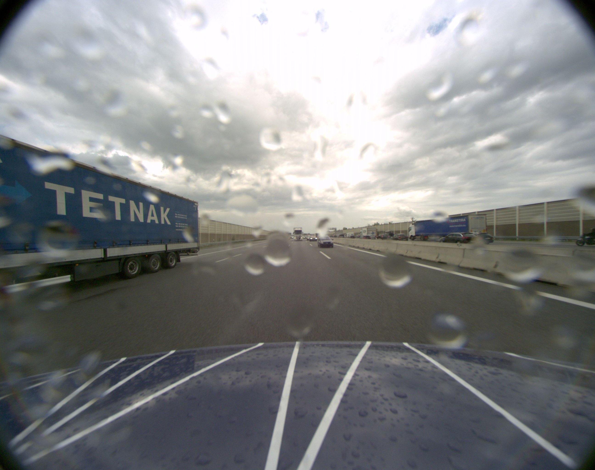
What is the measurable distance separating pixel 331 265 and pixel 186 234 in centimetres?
868

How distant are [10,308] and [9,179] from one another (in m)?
3.17

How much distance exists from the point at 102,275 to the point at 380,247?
56.9ft

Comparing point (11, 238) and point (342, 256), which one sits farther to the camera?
point (342, 256)

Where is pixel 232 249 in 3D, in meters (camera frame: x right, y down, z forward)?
(-8.94, 1.63, 28.25)

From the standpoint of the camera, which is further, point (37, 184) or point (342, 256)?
point (342, 256)

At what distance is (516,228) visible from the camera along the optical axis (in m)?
36.0

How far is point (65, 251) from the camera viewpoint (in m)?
5.98

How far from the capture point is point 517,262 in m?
6.57

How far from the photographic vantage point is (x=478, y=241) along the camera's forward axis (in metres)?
20.8

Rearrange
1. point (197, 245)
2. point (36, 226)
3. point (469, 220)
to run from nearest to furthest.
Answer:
point (36, 226), point (197, 245), point (469, 220)

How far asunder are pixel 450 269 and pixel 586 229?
3569cm

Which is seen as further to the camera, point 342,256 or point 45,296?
point 342,256

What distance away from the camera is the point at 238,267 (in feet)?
37.2

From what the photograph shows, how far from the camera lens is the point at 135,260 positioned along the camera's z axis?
8.62m

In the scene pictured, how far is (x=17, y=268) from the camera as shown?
499 cm

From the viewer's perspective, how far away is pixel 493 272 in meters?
7.28

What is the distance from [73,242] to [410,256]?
1502cm

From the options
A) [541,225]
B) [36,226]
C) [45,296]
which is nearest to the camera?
[36,226]

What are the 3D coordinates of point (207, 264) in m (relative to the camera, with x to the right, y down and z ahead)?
(-5.77, 1.69, 13.24)

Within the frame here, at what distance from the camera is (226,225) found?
56249mm

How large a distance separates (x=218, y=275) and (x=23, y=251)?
17.2ft

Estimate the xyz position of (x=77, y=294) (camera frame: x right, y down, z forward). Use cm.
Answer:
(-701, 182, 662)
